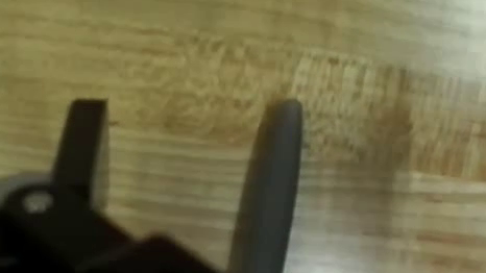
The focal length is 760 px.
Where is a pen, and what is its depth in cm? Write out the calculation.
Pixel: (272, 198)
Edge pixels: (241, 194), (296, 204)
Apparent span = √((296 - 241)² + (204 - 194)²) = 56 px
True span ≈ 1.3 cm
Distance from the camera = focal length · true span / apparent span = 760 · 1.3 / 56 = 17.6 cm
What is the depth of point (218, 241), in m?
0.189
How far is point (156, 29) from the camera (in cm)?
18.1
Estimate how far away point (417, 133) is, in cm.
19.0
